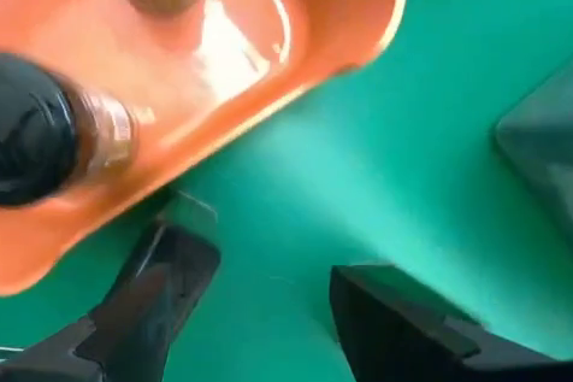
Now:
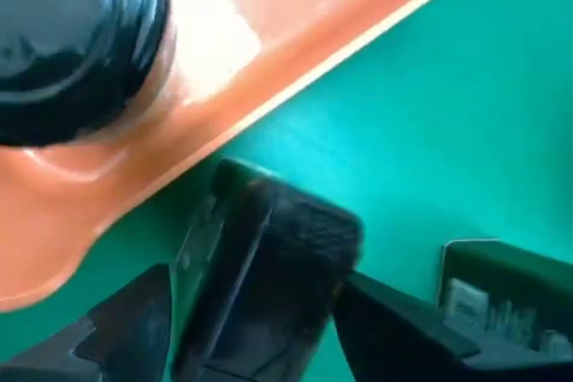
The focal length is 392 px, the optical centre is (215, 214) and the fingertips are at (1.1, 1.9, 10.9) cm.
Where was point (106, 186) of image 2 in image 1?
[83, 216]
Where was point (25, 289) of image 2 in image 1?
[13, 283]
